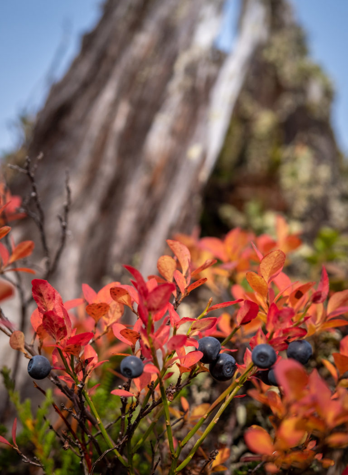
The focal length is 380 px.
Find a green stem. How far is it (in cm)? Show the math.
Position in the image: (211, 424)
Opposite edges: (169, 473), (252, 364)
Apparent size = √((252 - 169)² + (473 - 364)²) = 137 px
Actual size ≈ 4.2 cm
Depth = focal length · actual size / apparent size = 380 · 4.2 / 137 = 11.6 cm
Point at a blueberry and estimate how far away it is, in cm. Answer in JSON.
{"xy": [223, 367], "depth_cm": 12.1}
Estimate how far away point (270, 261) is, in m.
0.121
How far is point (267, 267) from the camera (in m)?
0.122
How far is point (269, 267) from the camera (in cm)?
12.2
